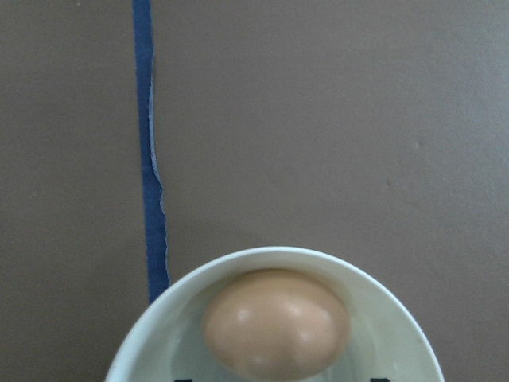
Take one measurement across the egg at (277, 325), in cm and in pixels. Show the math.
Actual span ≈ 6.4 cm
Edge pixels: (203, 325), (349, 325)
Span in pixels = 349 − 203 = 146 px
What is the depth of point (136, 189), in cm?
18.3
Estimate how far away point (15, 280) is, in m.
0.17
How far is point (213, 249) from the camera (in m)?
0.18
